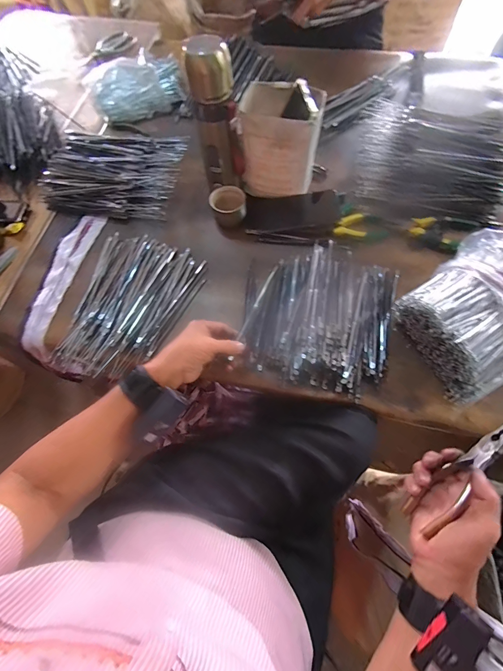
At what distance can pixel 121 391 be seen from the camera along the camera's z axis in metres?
0.375

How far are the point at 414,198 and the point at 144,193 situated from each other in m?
0.508

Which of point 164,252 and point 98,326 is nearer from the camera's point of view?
point 98,326

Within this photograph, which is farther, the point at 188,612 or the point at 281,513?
the point at 281,513

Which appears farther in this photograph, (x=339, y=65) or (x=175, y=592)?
(x=339, y=65)

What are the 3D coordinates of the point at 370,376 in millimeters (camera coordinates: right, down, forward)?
(176, 60, 461)

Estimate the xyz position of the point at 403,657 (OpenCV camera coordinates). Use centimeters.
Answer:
(14.2, 30.1, 29.1)

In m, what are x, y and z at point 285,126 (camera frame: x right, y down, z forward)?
(0.051, -0.316, 0.472)

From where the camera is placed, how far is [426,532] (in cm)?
33.4

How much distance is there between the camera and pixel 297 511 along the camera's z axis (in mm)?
431

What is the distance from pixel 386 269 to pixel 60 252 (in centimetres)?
58.1

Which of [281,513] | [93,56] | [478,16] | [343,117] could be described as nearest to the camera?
[281,513]

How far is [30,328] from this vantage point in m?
0.517

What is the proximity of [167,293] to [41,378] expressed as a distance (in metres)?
0.899

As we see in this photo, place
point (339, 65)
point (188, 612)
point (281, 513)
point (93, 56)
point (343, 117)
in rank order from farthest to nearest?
point (93, 56) > point (339, 65) > point (343, 117) > point (281, 513) > point (188, 612)

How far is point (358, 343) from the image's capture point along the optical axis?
18.23 inches

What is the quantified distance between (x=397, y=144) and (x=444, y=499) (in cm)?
57.7

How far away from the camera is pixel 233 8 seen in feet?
4.341

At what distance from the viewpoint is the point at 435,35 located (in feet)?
5.657

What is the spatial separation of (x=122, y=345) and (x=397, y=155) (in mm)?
586

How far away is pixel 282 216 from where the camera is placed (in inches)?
25.33

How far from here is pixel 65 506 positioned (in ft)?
1.140

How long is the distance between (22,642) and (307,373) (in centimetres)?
37.6
